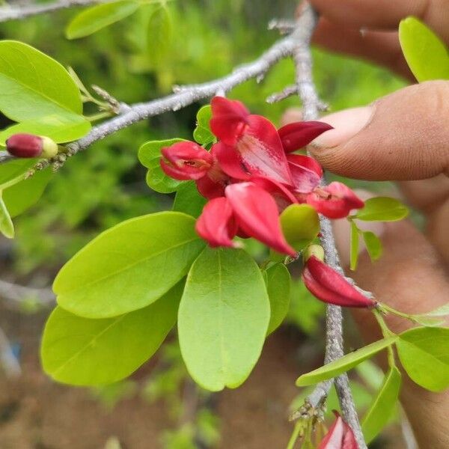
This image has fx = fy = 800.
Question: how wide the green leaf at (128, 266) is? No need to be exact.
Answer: 2 centimetres

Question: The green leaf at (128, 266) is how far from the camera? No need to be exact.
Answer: 17 centimetres

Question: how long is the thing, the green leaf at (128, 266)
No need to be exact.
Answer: 3 centimetres

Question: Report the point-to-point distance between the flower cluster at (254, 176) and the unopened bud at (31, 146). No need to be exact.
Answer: 5 centimetres

